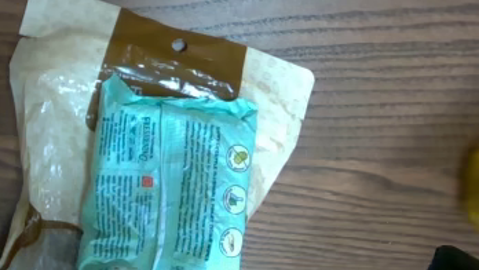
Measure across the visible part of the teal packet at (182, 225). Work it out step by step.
Physical span ≈ 7.3 cm
Opposite edges: (81, 214), (242, 233)
Span in pixels = √((242 − 81)² + (233 − 214)²) = 162 px
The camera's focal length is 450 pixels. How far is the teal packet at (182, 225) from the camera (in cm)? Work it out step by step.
Distance = focal length × physical span ÷ span in pixels = 450 × 7.3 ÷ 162 = 20.3 cm
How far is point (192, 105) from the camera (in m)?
0.21
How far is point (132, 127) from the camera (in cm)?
20.0
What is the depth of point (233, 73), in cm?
23.2
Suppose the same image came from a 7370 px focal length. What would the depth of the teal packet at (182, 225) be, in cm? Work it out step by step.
Distance = focal length × physical span ÷ span in pixels = 7370 × 7.3 ÷ 162 = 332.1 cm
